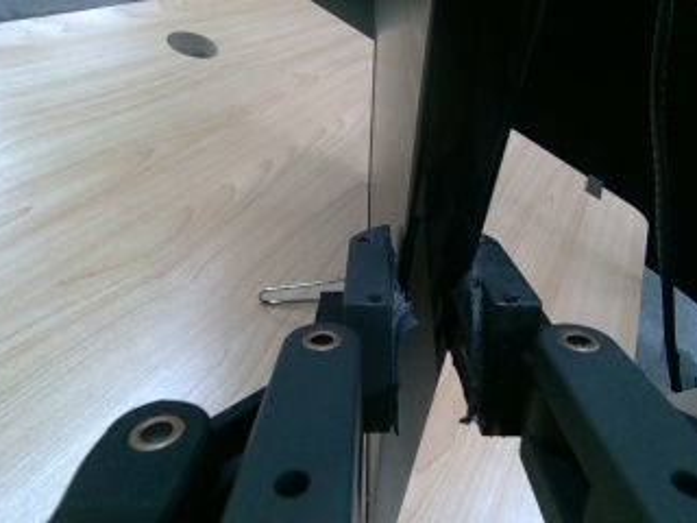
- Depth to the spot at [90, 166], please.
[a] 33.8 cm [b] 16.6 cm
- a
- How far is the spot at [526, 397] from me, looking through this camera?
[a] 5.1 cm [b] 12.5 cm [c] 8.0 cm [d] 3.3 cm
- c
- The spot at [327, 373] is how far from the camera?
[a] 3.4 cm [b] 6.8 cm
- b
